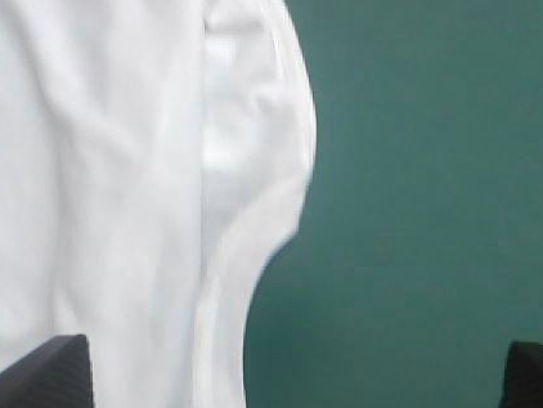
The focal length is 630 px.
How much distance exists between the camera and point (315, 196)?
34.4 cm

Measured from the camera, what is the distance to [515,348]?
0.379 ft

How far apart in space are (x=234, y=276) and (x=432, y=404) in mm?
125

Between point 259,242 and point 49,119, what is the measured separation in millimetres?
126

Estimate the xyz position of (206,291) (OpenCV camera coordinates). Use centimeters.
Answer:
(-3.4, 4.5, 33.0)

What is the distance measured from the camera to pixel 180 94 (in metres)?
0.34

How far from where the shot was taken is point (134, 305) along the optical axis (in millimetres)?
326

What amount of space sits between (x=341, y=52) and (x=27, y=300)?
210 millimetres

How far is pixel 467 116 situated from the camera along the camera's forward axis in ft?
1.17

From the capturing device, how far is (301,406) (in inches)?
12.94

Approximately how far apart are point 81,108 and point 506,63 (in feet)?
0.77

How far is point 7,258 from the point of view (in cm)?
32.0

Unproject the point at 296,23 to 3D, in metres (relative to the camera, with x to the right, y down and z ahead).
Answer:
(0.014, -0.100, 0.357)

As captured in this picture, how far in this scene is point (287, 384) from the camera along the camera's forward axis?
33.0 centimetres

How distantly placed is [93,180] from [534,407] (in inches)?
10.63

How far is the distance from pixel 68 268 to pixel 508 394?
0.25 m

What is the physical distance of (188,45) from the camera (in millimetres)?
345

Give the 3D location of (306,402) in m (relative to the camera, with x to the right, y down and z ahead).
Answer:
(0.018, 0.103, 0.329)
